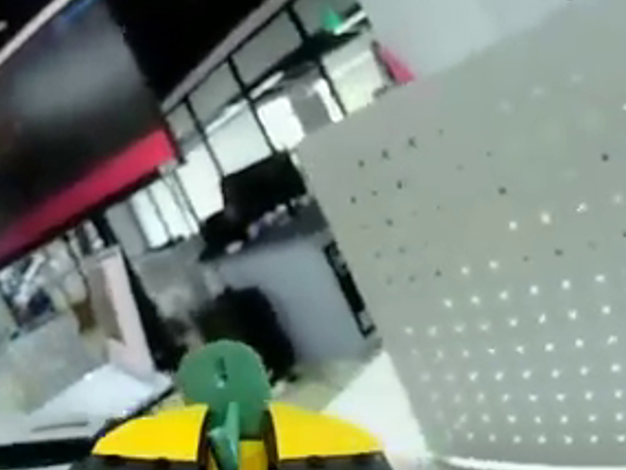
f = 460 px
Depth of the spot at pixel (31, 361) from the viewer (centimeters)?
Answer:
roughly 348.6 cm
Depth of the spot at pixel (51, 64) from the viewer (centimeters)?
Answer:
roughly 62.1 cm
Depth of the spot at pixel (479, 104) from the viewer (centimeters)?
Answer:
roughly 27.8 cm
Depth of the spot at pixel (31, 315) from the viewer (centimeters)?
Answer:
roughly 395.9 cm
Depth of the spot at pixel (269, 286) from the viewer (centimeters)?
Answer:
roughly 262.3 cm
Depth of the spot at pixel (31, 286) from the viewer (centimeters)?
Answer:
roughly 392.7 cm
